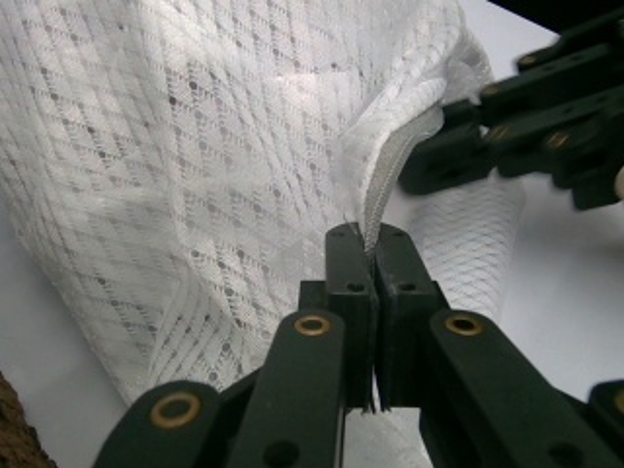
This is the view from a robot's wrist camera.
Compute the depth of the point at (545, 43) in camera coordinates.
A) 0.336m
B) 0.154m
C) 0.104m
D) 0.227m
A)
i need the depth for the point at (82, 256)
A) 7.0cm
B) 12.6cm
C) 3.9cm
B)
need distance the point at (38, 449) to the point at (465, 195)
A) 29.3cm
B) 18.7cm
B)
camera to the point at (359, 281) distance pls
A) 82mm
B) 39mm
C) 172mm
A)
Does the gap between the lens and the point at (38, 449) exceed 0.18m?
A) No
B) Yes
A)
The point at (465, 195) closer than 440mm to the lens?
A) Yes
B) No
A)
